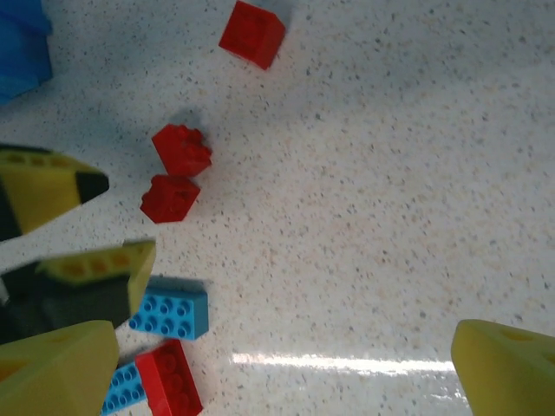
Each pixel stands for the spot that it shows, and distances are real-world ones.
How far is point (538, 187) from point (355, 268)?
11.2cm

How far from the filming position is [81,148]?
0.32m

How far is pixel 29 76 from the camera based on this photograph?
0.970 ft

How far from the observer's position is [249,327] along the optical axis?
0.841ft

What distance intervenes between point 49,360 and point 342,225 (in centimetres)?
18.2

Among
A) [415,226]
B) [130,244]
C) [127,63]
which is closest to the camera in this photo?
[130,244]

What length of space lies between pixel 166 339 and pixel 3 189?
166mm

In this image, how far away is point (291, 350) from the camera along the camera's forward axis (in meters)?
0.24

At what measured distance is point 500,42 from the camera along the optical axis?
0.19 meters

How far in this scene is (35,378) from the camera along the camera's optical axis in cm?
6.5

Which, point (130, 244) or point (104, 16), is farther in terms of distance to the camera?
point (104, 16)

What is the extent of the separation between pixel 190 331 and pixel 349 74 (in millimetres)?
214

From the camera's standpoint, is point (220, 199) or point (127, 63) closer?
point (220, 199)

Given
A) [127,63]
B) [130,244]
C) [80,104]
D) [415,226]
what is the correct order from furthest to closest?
[80,104] → [127,63] → [415,226] → [130,244]

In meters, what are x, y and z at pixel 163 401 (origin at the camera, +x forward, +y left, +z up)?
(0.251, 0.086, -0.142)

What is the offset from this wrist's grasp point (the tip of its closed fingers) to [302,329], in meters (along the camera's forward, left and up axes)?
(0.147, -0.015, -0.049)

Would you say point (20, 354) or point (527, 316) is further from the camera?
point (527, 316)

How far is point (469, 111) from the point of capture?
19.5 centimetres

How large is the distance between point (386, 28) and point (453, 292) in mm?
168

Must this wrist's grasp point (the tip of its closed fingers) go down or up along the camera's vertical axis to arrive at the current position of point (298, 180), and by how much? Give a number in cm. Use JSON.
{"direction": "up", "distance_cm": 5.6}

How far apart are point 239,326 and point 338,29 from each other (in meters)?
0.22

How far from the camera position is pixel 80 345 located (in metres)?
0.08

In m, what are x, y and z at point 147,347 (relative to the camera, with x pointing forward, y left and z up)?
(0.295, 0.115, -0.120)

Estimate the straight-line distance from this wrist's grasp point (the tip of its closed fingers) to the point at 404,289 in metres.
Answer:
0.14

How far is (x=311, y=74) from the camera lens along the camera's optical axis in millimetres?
230

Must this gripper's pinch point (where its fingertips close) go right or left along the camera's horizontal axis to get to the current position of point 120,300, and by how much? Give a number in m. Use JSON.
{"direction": "left", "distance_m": 0.082}

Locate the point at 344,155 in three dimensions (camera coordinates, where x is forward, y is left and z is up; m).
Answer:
(0.224, -0.043, 0.037)
